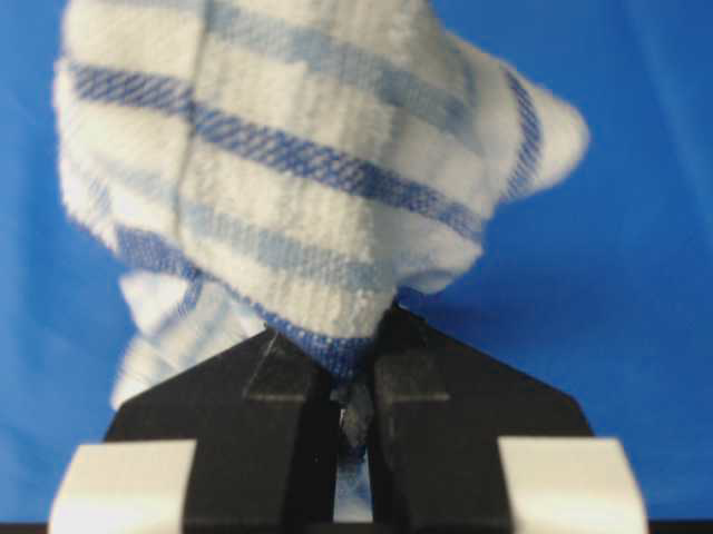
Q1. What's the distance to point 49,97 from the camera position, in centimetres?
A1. about 31.9 centimetres

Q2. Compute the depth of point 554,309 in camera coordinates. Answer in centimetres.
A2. about 28.1 centimetres

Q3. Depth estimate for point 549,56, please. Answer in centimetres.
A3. about 32.6 centimetres

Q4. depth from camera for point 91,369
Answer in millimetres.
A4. about 272 millimetres

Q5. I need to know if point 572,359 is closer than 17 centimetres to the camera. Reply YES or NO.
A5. NO

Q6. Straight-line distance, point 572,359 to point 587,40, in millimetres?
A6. about 152 millimetres

